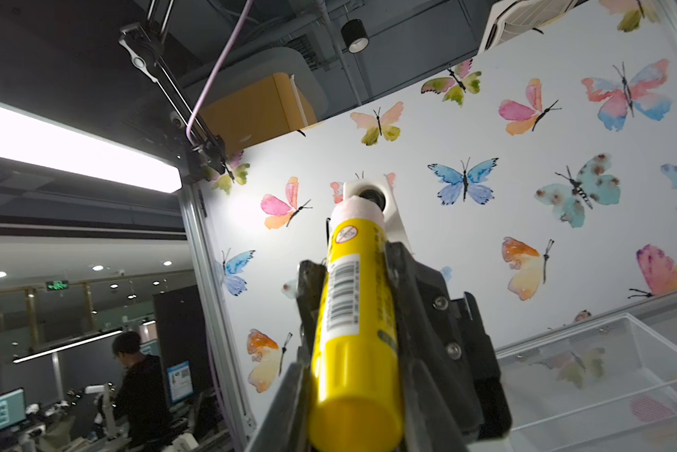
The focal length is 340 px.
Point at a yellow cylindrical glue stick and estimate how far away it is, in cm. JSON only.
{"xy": [358, 403], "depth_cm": 7.5}
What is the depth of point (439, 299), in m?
0.17
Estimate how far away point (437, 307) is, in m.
0.16
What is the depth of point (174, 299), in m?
0.78
